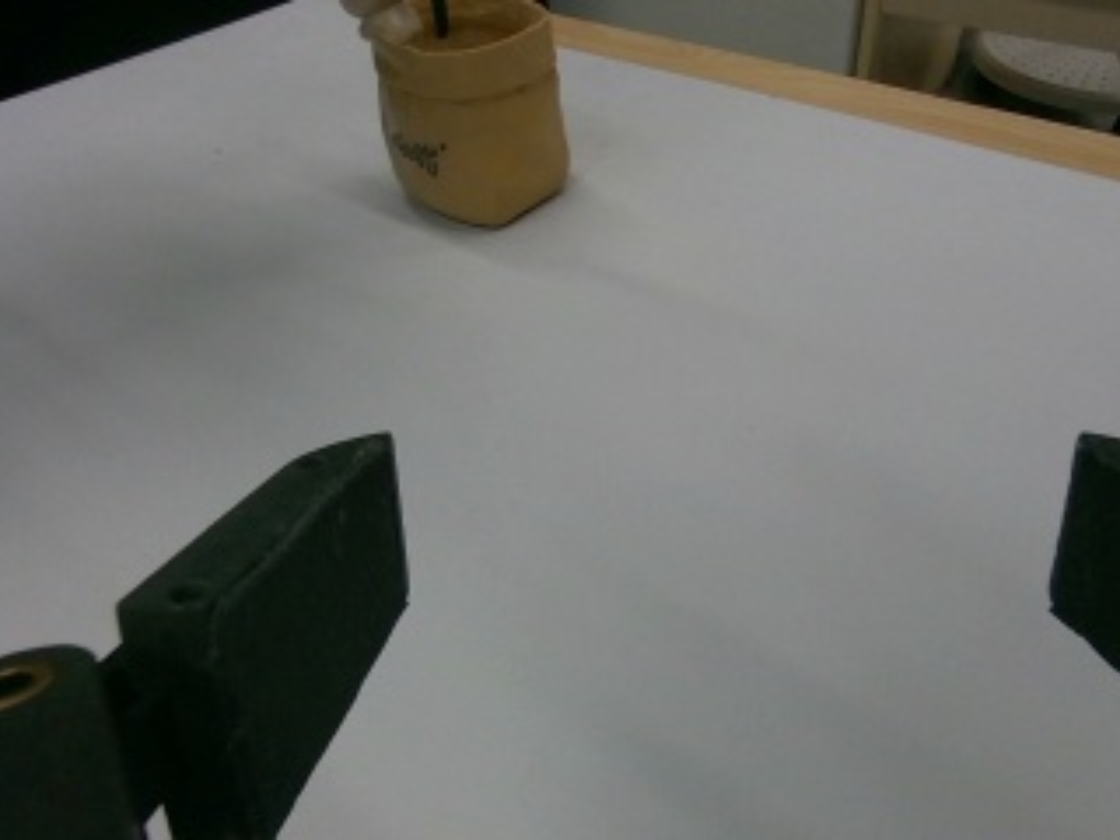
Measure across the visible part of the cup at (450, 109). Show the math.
True span ≈ 7.6 cm
Edge pixels: (381, 119), (558, 95)
Span in pixels = √((558 - 381)² + (119 - 95)²) = 179 px
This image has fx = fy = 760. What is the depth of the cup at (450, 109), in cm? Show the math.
Depth = focal length × true span / span in pixels = 760 × 7.6 / 179 = 32.3 cm
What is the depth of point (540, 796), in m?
0.170
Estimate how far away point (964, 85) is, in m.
1.857
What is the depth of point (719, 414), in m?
0.252
